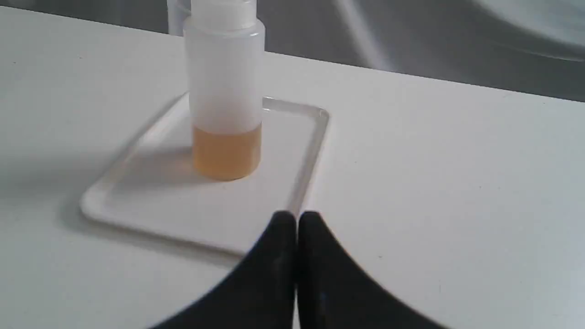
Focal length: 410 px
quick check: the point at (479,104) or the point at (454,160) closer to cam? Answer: The point at (454,160).
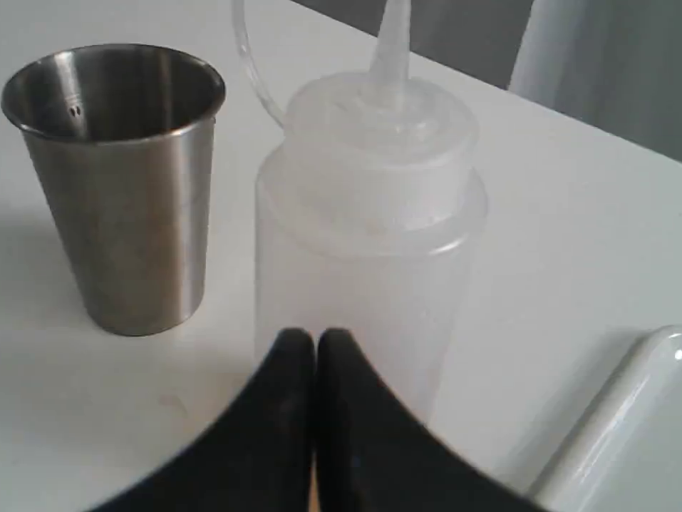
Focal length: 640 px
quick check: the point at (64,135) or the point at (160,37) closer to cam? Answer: The point at (64,135).
